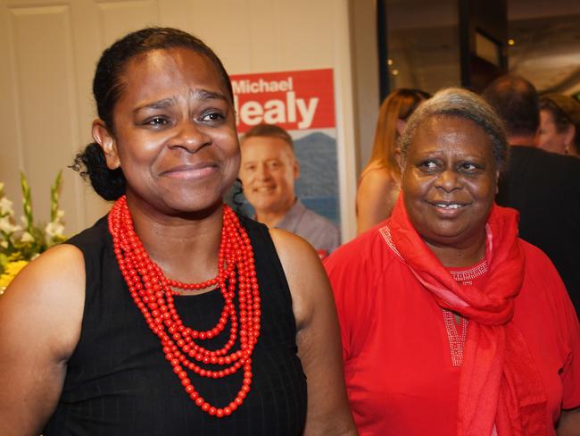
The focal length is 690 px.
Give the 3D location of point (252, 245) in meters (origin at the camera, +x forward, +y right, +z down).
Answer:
(1.49, -0.08, 0.06)

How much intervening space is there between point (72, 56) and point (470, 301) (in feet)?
9.91

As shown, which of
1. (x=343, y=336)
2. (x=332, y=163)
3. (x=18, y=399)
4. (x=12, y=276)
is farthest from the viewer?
(x=332, y=163)

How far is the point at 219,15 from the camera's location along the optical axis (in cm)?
390

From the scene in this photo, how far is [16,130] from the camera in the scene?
4023mm

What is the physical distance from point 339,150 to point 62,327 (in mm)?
2839

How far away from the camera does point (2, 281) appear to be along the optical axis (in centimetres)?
219

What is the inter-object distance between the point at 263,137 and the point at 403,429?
2.40 meters

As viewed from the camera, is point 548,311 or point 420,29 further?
point 420,29

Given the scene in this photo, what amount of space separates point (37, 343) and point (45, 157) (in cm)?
306

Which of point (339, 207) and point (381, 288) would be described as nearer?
point (381, 288)

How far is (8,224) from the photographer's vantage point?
2.55 metres

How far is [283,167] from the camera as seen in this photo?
12.8ft

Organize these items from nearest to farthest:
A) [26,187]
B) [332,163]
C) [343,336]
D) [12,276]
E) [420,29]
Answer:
[343,336], [12,276], [26,187], [332,163], [420,29]

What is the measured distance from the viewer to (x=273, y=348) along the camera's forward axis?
1386 millimetres

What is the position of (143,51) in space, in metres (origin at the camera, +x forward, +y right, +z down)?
(1.28, -0.27, -0.31)

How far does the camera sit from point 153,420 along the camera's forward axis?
1.21m

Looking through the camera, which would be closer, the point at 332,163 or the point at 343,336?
the point at 343,336

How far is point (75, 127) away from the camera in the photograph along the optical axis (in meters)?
4.02

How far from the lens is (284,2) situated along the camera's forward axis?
3871 millimetres

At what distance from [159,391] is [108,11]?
321cm

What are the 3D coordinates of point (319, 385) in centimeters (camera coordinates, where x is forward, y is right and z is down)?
(149, 6, 36)

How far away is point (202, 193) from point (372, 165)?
1.98 meters
